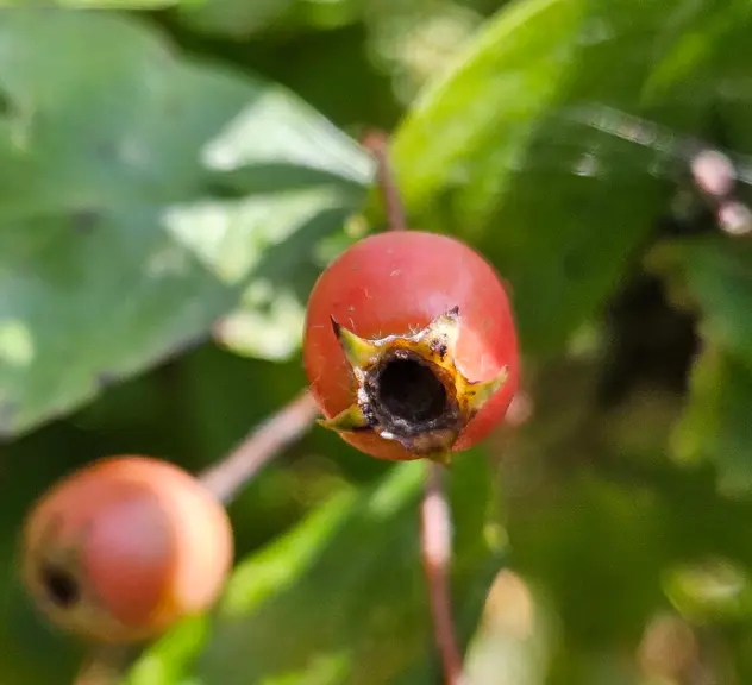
**Question:** Find the depth of the surface at [226, 250].
**Answer:** About 0.075 meters.

**Question:** Camera distance of the large blurred leaf at [345, 592]?
**Answer:** About 0.075 meters.

**Question:** What depth would a depth sensor at the camera report for the smaller orange berry at [126, 548]?
**Answer:** About 0.067 meters.

**Question:** what is distance of the surface at [218, 231] to the camera
**Answer:** About 0.075 meters.

**Question:** Measure how far the large blurred leaf at [345, 592] and the smaller orange berry at [126, 548] are from each other.
**Answer:** About 0.012 meters.

